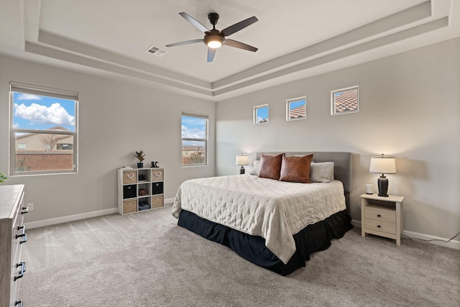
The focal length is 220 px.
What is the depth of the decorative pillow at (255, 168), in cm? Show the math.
Edge pixels: (258, 160), (253, 175)
Actual size ≈ 33.2 cm
Size in the image = √((258 - 253)² + (175 - 160)²) = 16 px
Distance = focal length × actual size / size in the image = 220 × 33.2 / 16 = 456.5 cm
